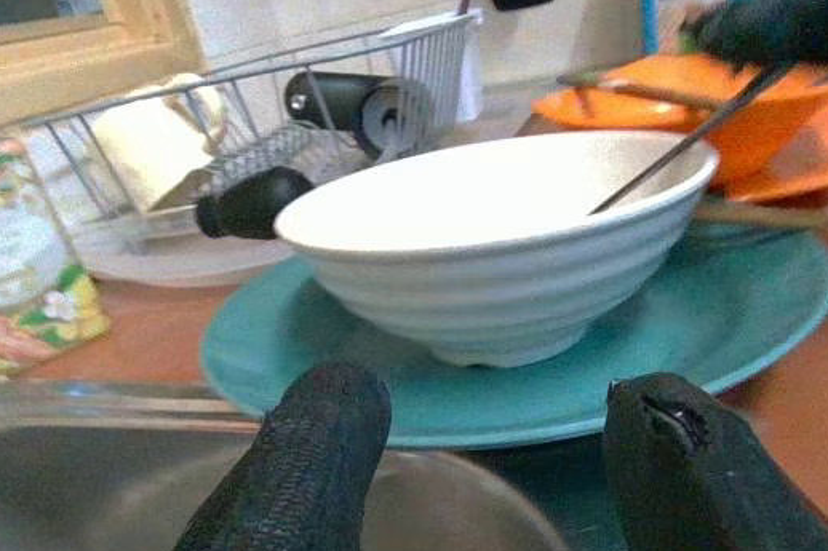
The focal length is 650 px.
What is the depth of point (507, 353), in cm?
23.1
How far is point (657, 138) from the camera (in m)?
0.261
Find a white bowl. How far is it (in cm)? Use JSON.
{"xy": [469, 249], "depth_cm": 17.4}
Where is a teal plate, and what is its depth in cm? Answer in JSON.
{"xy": [721, 313], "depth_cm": 23.6}
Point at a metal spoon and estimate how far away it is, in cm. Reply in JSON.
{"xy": [777, 71], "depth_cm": 20.8}
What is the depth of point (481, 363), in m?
0.240
